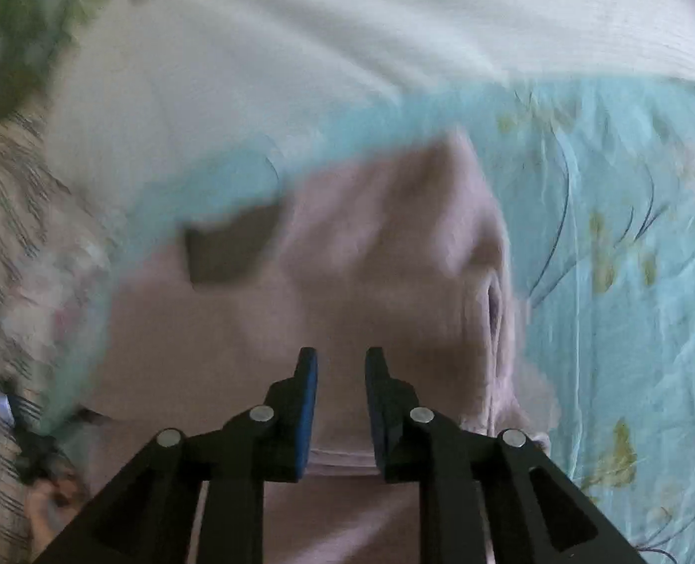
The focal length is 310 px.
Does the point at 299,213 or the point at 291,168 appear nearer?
the point at 299,213

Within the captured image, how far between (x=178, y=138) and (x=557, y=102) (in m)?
0.466

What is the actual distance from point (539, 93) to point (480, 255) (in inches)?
8.11

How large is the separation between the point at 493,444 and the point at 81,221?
30.75 inches

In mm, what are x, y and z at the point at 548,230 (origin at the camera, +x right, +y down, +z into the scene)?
(124, -31, 157)

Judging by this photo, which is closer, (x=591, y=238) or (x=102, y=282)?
(x=591, y=238)

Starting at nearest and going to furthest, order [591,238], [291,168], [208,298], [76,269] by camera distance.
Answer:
[591,238]
[208,298]
[291,168]
[76,269]

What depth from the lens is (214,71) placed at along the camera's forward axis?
0.272 m

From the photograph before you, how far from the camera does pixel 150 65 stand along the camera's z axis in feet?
0.844

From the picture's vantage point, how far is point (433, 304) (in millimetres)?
146

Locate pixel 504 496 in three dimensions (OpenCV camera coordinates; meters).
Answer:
(0.038, 0.052, 0.053)

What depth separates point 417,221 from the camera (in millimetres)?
183

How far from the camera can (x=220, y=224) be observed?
310 millimetres

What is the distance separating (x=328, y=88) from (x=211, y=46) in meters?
0.150

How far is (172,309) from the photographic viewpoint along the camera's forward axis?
0.268m

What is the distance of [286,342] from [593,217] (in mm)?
213

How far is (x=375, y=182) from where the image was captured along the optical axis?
22.5 cm

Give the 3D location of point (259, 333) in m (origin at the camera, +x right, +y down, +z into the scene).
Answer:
(-0.060, 0.036, 0.203)

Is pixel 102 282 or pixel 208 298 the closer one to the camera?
pixel 208 298

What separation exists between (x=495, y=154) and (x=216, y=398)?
274 mm

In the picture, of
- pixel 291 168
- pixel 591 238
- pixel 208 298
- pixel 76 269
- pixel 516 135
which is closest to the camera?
pixel 591 238

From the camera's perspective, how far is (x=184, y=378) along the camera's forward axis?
0.700 ft

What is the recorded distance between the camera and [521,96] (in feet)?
0.710
